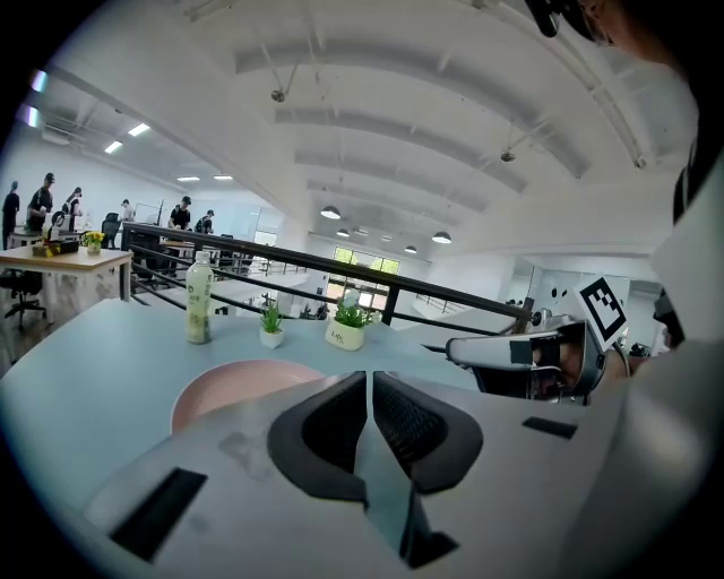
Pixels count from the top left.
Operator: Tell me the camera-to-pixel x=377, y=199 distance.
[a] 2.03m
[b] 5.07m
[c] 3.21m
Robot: b
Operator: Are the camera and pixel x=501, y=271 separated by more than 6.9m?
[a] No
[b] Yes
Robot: a
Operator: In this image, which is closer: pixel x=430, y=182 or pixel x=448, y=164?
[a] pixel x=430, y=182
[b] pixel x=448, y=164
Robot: b
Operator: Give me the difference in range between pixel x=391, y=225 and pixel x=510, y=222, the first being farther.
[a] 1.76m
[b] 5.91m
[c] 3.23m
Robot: c
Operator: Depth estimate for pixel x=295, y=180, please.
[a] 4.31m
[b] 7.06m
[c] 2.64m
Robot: a
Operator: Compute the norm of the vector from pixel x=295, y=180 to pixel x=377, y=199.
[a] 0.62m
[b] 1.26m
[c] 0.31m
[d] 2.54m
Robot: d
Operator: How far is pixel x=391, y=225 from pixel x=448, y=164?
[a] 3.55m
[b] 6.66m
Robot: a
